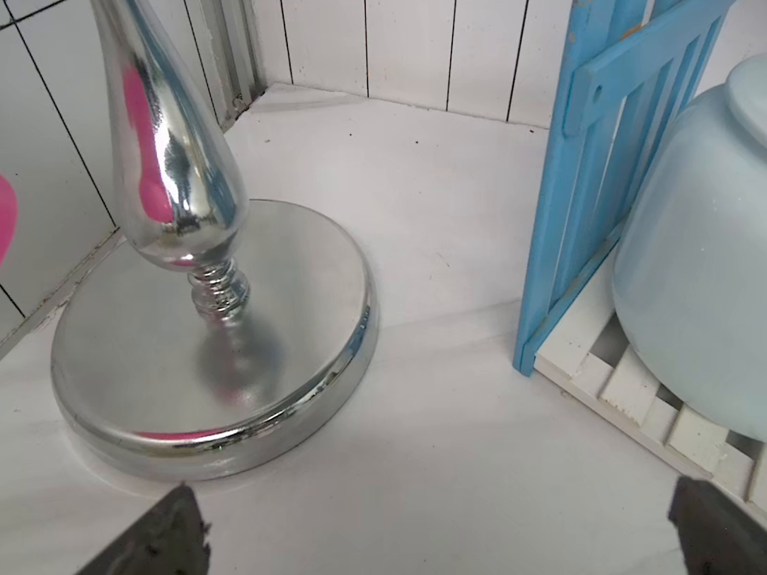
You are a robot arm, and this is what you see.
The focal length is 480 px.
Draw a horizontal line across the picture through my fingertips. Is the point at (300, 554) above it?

no

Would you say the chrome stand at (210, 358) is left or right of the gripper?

left

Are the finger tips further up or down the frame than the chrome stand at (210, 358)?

down

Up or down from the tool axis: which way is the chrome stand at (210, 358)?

down

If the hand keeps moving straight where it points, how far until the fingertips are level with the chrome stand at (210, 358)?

4.0 inches

